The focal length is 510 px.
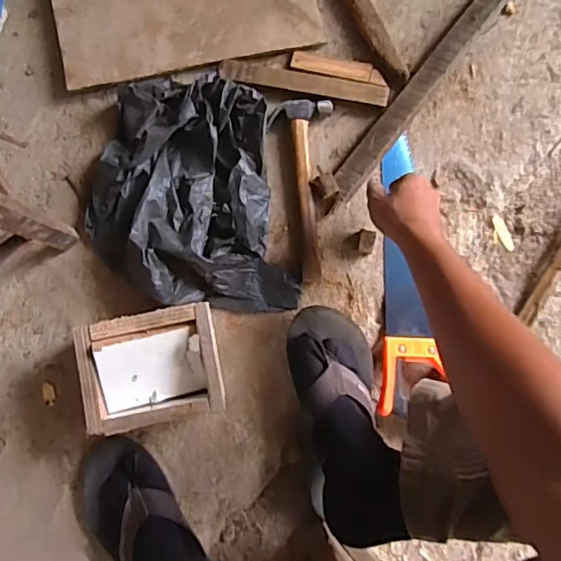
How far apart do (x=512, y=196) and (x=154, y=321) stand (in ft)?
1.725

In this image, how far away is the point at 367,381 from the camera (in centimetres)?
70.6

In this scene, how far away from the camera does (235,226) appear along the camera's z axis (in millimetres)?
674

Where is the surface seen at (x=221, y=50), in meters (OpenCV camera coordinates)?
(-0.085, -0.328, 0.691)

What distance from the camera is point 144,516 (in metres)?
0.614

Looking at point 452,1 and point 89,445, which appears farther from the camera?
point 452,1

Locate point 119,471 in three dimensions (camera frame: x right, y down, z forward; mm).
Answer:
(-206, 237, 649)

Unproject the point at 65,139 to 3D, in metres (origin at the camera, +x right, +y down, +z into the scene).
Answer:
(-0.312, -0.203, 0.681)

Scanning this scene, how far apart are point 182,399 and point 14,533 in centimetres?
30.3

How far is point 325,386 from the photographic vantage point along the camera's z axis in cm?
64.6

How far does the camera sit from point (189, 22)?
686mm

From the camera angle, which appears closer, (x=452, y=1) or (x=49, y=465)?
(x=49, y=465)

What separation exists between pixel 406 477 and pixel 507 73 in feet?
1.808

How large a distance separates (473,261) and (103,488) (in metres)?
0.580

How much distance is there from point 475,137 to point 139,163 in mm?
460

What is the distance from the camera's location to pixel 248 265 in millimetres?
680

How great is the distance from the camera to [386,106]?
0.710 metres

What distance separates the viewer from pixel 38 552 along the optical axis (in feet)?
2.161

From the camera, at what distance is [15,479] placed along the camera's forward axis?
0.659 metres

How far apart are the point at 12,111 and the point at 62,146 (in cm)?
9.6
